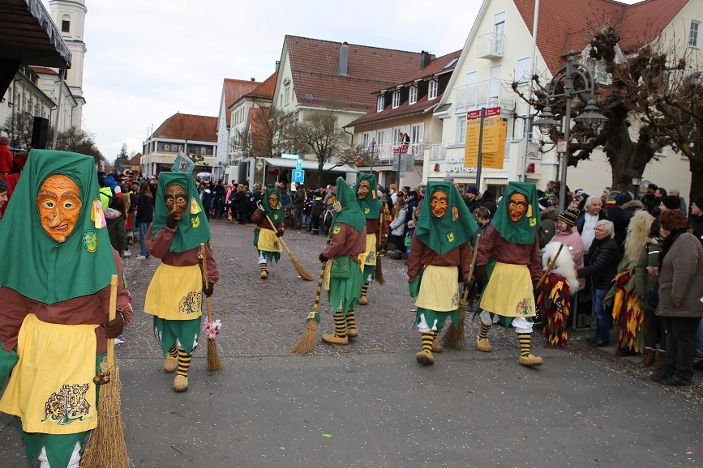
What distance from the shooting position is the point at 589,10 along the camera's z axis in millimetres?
30314

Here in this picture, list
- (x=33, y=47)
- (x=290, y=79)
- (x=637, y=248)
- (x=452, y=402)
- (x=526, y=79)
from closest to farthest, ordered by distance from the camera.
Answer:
(x=452, y=402) < (x=637, y=248) < (x=33, y=47) < (x=526, y=79) < (x=290, y=79)

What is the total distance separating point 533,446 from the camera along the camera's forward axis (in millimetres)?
4752

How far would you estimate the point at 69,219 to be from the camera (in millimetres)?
3123

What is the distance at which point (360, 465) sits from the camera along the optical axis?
4.25 meters

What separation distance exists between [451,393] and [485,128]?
31.1ft

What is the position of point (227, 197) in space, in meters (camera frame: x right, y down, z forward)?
(-6.11, -1.82, 29.27)

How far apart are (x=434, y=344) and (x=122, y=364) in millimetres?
3546

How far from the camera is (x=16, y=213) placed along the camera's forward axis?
120 inches

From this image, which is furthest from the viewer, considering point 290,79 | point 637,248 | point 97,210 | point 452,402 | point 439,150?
point 290,79

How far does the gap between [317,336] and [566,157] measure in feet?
21.2

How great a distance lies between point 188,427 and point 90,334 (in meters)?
1.80

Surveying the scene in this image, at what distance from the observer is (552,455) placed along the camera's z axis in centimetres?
461

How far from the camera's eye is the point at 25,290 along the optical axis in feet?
10.00

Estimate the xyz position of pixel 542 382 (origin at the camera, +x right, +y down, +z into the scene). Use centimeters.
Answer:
(200, 156, 639)

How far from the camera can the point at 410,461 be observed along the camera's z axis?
436 centimetres

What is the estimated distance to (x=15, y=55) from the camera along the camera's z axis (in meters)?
10.1

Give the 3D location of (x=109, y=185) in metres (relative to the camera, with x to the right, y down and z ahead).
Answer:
(-4.75, -0.95, 11.61)

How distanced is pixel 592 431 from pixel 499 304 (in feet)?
6.57

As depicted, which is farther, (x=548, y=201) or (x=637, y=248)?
(x=548, y=201)

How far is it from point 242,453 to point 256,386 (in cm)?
141

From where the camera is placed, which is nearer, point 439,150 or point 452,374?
point 452,374

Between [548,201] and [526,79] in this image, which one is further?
[526,79]
